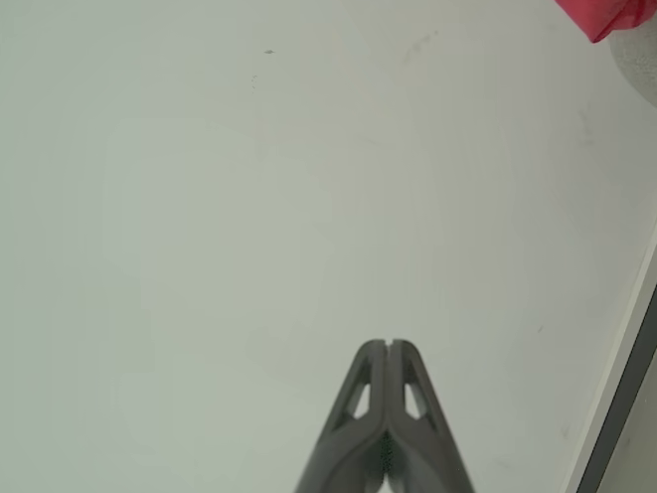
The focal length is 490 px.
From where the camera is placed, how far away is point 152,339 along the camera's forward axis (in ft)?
2.39

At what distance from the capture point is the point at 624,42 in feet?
1.04

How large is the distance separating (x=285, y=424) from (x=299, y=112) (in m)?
0.48

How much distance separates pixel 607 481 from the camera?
0.77 m

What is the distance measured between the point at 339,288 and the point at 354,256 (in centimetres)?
5.2

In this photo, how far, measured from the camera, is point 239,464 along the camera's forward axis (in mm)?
811

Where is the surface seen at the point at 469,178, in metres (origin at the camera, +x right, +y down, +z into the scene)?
(0.180, -0.088, 0.627)

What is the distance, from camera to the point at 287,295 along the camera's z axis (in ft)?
2.29

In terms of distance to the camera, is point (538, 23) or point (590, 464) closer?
point (538, 23)

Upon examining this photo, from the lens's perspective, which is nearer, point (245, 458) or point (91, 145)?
point (91, 145)

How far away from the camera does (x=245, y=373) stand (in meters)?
0.75

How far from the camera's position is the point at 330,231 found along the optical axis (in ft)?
2.17

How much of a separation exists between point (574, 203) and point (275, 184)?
0.39m

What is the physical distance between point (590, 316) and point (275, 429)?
531 millimetres

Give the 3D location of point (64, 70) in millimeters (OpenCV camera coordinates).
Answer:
(-292, -193, 610)

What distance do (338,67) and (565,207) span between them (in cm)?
33.8

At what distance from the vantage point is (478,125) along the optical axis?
60.5cm

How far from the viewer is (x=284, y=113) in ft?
2.02

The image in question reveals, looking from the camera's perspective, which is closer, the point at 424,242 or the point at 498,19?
the point at 498,19

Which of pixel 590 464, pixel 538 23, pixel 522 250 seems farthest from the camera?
pixel 590 464

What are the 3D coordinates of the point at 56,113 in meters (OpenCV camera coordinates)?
(-0.311, -0.150, 0.627)

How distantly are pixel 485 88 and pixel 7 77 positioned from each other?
543mm

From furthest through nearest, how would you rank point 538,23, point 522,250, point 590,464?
1. point 590,464
2. point 522,250
3. point 538,23
